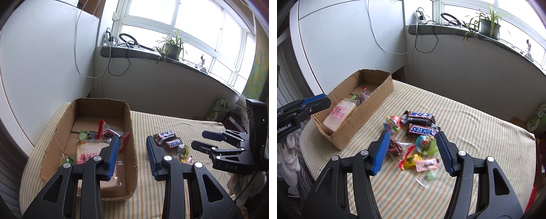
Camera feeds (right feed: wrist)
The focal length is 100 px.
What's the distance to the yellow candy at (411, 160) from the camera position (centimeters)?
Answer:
Approximately 18.3 centimeters.
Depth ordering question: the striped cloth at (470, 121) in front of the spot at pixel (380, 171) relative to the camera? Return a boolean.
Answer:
False
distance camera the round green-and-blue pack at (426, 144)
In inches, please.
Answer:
Approximately 7.8 inches.
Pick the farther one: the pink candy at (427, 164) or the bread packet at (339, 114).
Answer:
The bread packet.
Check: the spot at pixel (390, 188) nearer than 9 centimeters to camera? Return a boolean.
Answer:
False
